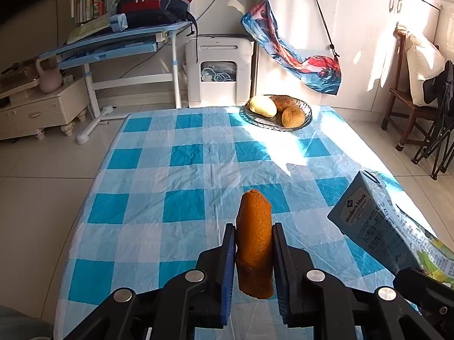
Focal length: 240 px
Find a carton and give the pixel.
Answer: column 390, row 232
At which pixel can you see a hanging bag, and how far away, in meters?
Answer: column 289, row 53, 1.09m
camera to the white appliance at column 218, row 70 distance pls
Round it.
Answer: 1.20m
